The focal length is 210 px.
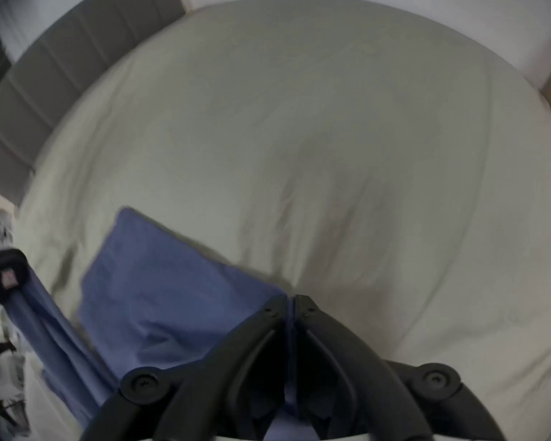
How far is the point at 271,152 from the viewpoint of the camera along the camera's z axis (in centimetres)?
15.5

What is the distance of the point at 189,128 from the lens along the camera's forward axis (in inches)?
7.26

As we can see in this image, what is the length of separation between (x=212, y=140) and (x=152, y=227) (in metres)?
0.092

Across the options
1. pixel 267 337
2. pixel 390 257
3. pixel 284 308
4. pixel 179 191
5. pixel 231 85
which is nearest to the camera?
pixel 267 337

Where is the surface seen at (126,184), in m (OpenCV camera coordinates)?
(-0.156, -0.036, 0.177)

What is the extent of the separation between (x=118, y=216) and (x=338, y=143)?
0.207 metres

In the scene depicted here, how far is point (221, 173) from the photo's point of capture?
0.515ft

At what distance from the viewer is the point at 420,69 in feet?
0.566

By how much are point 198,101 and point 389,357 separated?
28.9 cm

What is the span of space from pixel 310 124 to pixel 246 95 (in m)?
0.083

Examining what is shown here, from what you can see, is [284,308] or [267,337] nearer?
[267,337]

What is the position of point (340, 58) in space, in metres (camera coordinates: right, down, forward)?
(0.078, -0.201, 0.193)

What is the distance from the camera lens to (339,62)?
0.620 ft

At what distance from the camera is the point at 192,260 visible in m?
0.132

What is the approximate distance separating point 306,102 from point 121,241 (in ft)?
0.690

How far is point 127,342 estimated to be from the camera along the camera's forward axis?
0.119 meters

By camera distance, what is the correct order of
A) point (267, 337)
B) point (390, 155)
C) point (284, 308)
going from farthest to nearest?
1. point (390, 155)
2. point (284, 308)
3. point (267, 337)

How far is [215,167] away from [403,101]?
0.624 ft

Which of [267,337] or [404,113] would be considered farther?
[404,113]

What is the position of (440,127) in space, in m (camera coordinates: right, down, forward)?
(0.155, -0.087, 0.138)

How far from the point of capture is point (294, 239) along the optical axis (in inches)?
5.10

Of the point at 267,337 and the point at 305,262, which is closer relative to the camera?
the point at 267,337

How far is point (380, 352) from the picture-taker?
9.7 centimetres
